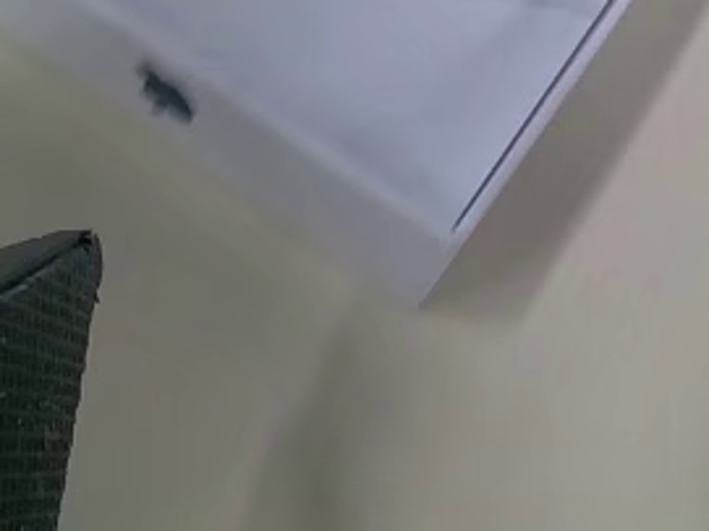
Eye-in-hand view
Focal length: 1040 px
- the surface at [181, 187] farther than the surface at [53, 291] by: 80 mm.
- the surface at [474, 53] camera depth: 193 mm.
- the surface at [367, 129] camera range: 180 mm.
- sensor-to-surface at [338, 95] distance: 182 mm.
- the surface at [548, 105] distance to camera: 175 mm.
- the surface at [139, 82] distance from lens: 168 mm.
